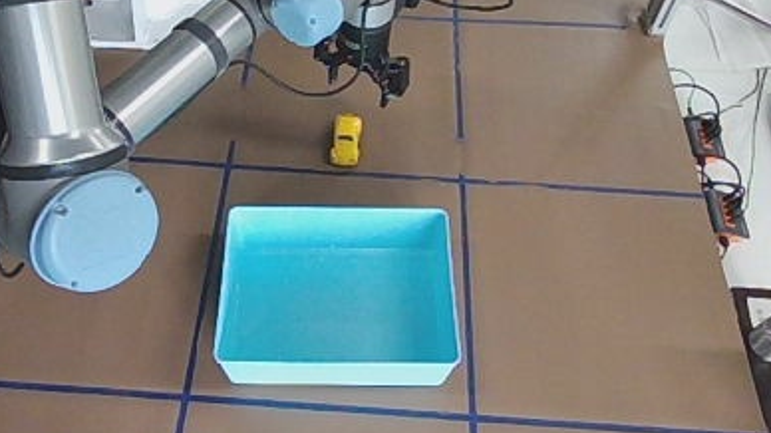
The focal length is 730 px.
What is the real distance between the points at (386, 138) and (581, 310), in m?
0.434
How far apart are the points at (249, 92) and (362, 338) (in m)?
0.531
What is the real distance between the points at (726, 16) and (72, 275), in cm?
153.8
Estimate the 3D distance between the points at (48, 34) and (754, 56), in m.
1.469
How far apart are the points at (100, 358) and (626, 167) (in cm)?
91.0
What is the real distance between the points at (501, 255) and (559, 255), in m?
0.091
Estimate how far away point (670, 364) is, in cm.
105.4
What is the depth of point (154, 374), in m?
1.041
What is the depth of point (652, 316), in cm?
109.5
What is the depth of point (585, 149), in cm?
127.7
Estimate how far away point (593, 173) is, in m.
1.250
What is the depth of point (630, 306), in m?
1.105
